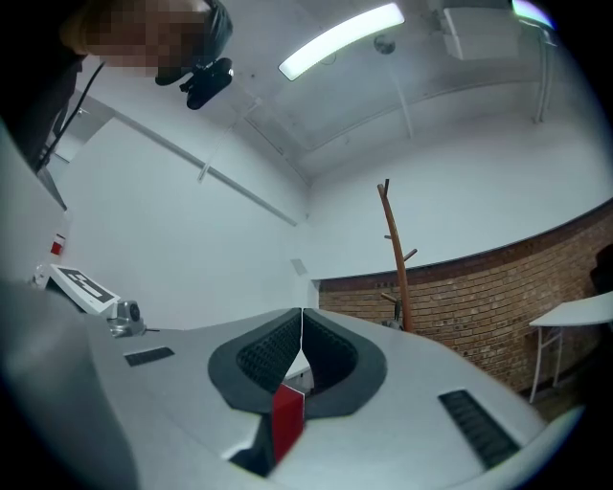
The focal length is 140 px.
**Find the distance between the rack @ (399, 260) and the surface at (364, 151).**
~1.97 m

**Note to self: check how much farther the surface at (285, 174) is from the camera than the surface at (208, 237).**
~0.91 m

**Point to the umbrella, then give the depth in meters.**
I don't see the umbrella anywhere in the frame.

